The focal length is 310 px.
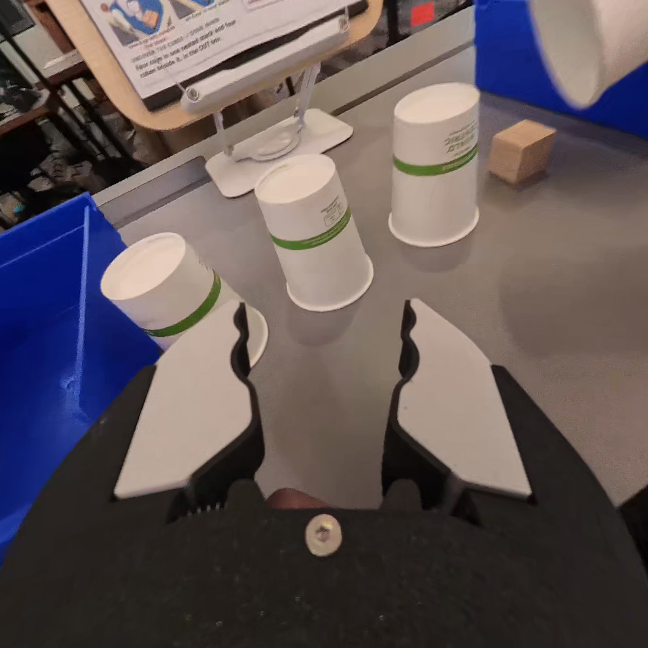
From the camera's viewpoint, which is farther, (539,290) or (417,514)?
(539,290)

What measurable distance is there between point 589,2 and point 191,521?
9.13 inches

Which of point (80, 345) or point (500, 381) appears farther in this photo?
point (80, 345)

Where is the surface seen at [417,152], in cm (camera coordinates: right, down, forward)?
(7.4, -13.6, 24.0)

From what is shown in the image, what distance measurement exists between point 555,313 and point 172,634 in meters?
0.28

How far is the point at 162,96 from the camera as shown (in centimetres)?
32.9

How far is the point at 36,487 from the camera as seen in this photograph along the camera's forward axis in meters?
0.26

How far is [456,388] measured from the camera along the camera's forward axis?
8.1 cm

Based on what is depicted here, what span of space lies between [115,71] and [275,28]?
0.17m

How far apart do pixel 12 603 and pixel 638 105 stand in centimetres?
50.5

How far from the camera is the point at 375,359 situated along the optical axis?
24.5 centimetres

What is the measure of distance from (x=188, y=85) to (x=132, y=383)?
382 millimetres

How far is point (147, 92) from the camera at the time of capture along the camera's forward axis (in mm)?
325

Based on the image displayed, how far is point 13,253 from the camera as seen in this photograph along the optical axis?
333 millimetres

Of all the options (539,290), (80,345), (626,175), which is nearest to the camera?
(80,345)

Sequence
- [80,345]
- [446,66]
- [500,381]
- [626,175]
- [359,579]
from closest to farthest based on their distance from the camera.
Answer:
[359,579] < [500,381] < [80,345] < [626,175] < [446,66]

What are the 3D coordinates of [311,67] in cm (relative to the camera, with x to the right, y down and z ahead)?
(-1.5, -34.2, 40.7)

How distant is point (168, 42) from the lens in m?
0.32

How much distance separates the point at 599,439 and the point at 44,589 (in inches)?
9.67

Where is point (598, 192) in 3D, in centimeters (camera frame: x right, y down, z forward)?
(25.9, -12.3, 28.3)

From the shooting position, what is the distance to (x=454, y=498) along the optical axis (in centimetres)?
6.2

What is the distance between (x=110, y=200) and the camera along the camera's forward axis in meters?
0.56

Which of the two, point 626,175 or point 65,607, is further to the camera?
point 626,175
